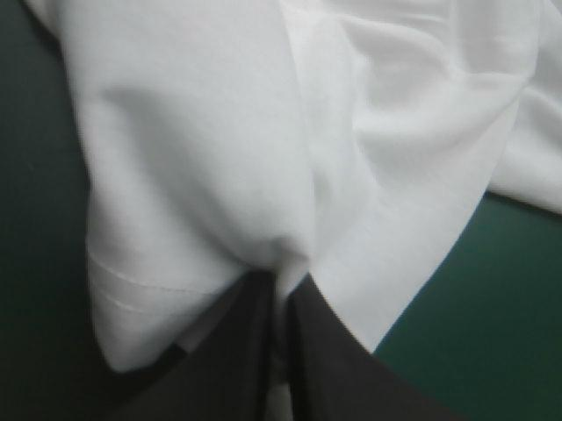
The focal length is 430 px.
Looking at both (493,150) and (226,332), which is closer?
(226,332)

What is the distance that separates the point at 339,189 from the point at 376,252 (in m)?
0.024

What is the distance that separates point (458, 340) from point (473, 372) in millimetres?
12

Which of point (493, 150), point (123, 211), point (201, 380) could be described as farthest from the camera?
point (493, 150)

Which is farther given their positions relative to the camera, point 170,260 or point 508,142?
point 508,142

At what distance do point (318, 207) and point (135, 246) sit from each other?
0.051 m

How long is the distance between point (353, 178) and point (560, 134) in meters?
0.092

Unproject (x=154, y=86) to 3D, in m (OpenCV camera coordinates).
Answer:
(-0.030, -0.025, 0.107)

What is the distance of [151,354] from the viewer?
0.108 m

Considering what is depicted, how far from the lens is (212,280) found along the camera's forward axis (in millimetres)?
111

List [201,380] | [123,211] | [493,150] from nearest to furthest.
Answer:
[201,380]
[123,211]
[493,150]

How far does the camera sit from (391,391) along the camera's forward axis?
0.066m

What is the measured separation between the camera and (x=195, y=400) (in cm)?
6.3

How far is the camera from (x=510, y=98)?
0.157 m

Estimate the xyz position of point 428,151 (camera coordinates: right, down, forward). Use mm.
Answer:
(50, -12, 144)

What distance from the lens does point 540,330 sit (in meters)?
0.163

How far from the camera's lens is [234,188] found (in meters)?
0.108

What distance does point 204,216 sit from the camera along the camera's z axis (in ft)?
0.360

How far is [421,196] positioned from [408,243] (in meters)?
0.017

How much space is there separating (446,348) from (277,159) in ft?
0.296

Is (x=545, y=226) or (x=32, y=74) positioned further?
(x=545, y=226)

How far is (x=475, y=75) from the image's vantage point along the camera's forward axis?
0.507ft

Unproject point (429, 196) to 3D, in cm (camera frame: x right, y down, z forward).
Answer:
(5.1, 0.3, 14.6)
